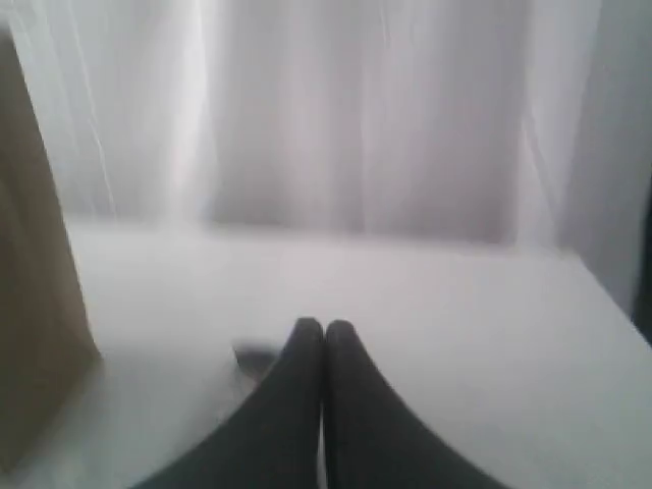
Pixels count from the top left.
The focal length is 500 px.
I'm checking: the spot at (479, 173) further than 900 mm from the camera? No
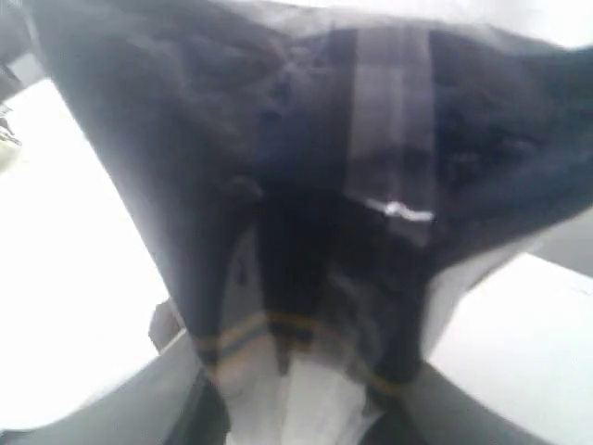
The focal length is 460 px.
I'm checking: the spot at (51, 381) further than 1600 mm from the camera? No
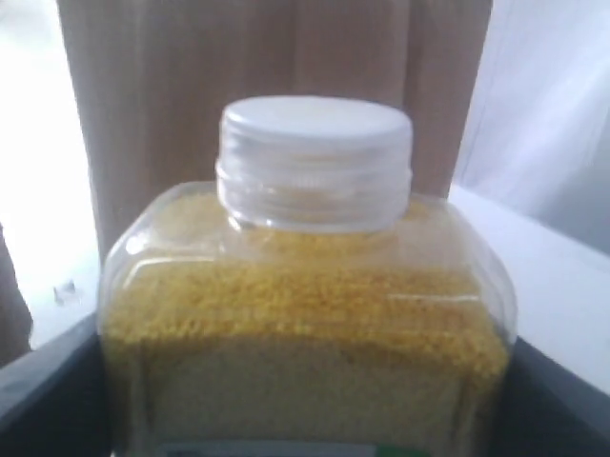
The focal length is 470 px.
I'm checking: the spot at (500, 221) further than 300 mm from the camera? Yes
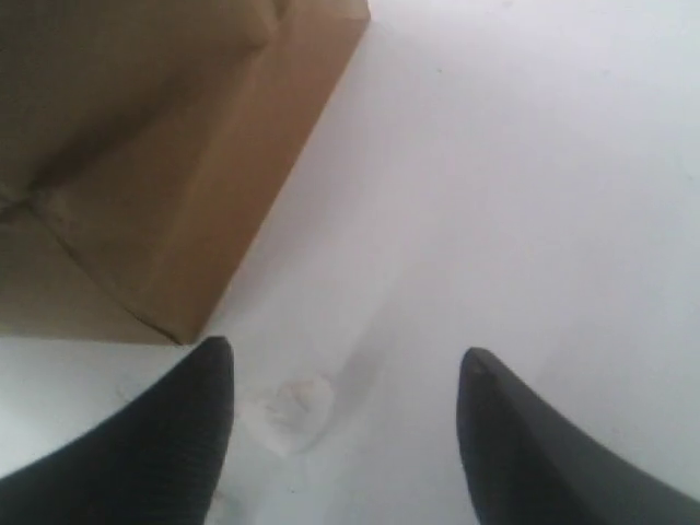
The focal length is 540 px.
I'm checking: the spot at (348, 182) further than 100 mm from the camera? Yes
